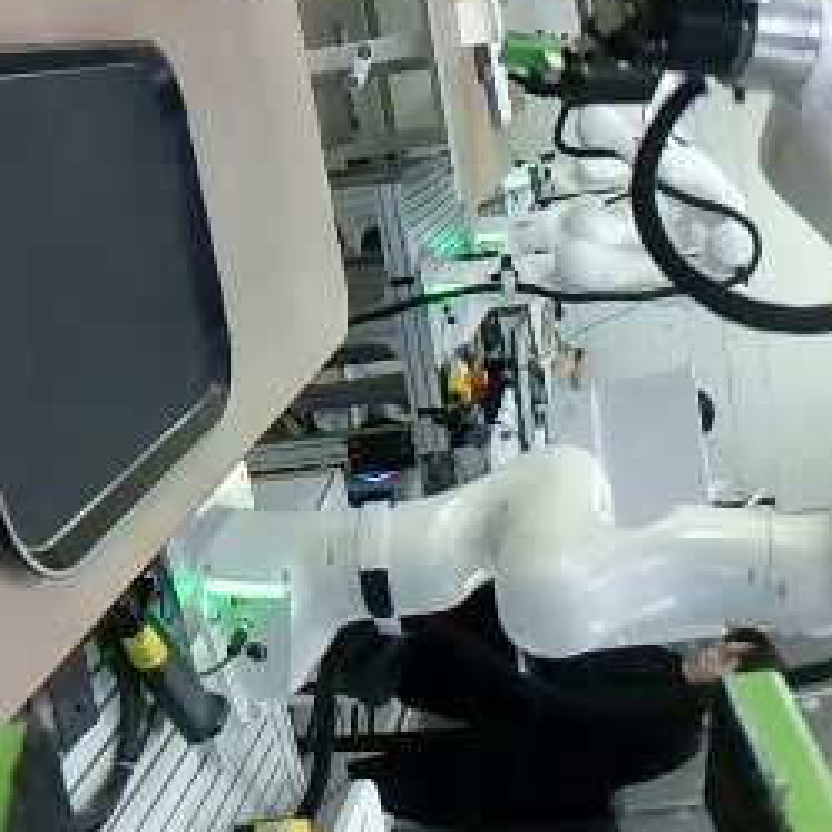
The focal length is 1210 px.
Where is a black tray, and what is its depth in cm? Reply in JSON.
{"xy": [71, 255], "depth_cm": 66.2}
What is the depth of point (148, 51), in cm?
77.9
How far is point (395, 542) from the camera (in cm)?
109.4
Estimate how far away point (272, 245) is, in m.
1.028
